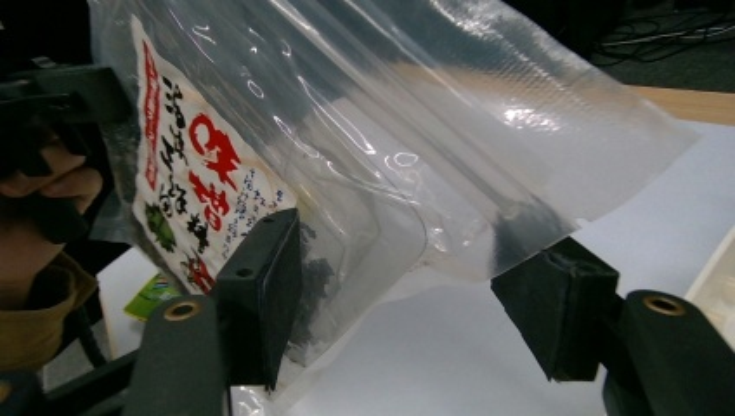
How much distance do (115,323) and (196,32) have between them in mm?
400

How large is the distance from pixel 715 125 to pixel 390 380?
33.6 cm

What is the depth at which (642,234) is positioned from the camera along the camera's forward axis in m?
0.27

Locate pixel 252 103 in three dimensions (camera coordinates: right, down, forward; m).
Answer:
(-0.042, -0.038, 0.138)

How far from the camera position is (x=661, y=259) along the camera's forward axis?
25.0 cm

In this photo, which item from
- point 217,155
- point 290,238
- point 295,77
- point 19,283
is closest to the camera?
point 290,238

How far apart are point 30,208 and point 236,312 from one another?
24.8 centimetres

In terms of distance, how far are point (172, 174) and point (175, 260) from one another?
0.05m

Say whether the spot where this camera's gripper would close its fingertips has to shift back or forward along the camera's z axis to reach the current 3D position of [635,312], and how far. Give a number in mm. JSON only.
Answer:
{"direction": "back", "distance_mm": 49}

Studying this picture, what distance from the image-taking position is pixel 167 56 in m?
0.15

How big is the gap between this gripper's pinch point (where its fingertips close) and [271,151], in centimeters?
5.7

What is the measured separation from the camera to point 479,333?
0.856ft

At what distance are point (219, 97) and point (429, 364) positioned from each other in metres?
0.21

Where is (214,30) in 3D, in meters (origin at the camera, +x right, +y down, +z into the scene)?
(-0.056, -0.066, 0.139)

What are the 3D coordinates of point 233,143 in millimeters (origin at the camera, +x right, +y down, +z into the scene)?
(-52, -25, 147)

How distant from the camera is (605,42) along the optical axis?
5.648 feet

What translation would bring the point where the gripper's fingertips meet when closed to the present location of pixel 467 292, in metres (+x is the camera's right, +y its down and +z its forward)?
(0.068, 0.058, 0.175)

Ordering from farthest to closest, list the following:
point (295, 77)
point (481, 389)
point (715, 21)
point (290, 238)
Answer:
1. point (715, 21)
2. point (481, 389)
3. point (295, 77)
4. point (290, 238)

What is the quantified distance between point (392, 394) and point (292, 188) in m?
0.18

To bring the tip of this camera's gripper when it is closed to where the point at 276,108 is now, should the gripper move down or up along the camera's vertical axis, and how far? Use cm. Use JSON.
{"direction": "up", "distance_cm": 4.2}

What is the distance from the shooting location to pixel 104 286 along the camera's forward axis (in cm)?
47.9

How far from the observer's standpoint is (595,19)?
1611 millimetres

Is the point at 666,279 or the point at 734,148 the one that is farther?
the point at 734,148

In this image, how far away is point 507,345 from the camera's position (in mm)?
248

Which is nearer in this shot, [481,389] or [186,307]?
[186,307]

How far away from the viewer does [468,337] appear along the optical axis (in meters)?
0.26

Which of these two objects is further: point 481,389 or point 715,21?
point 715,21
